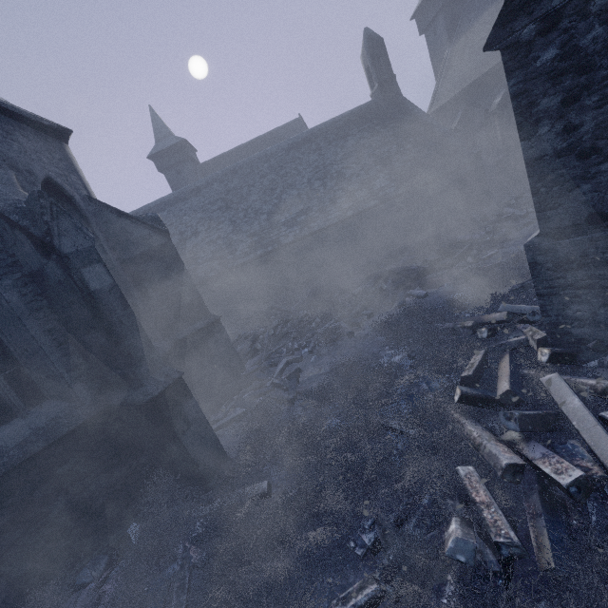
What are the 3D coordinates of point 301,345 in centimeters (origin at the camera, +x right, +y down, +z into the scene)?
(-8, 136, 998)

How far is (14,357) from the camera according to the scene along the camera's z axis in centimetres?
484

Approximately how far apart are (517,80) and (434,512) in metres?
5.21

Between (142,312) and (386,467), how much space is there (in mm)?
6136

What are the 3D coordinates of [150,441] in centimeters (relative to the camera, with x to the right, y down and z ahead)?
(-260, 232, 514)

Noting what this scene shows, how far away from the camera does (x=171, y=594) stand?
4.01 m

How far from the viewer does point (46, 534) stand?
4426 mm

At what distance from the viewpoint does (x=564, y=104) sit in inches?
134

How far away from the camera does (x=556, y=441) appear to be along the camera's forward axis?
3566mm

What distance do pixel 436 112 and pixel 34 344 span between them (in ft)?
99.1

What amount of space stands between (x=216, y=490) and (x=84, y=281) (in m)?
3.94

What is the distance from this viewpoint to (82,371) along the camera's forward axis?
4977 millimetres

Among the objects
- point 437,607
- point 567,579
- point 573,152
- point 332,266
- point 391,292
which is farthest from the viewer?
point 332,266

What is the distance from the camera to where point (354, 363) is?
7.51 meters

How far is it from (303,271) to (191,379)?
10.8m

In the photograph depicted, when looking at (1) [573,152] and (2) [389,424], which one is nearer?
(1) [573,152]

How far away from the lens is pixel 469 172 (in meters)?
16.5

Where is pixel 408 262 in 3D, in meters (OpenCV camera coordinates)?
(4.49, -1.77, 12.99)

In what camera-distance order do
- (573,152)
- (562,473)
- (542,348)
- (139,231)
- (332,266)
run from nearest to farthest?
(562,473) → (573,152) → (542,348) → (139,231) → (332,266)

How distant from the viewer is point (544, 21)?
10.6 feet

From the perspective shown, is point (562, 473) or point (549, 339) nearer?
point (562, 473)

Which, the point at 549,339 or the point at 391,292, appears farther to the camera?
the point at 391,292

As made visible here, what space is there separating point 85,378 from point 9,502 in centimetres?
178
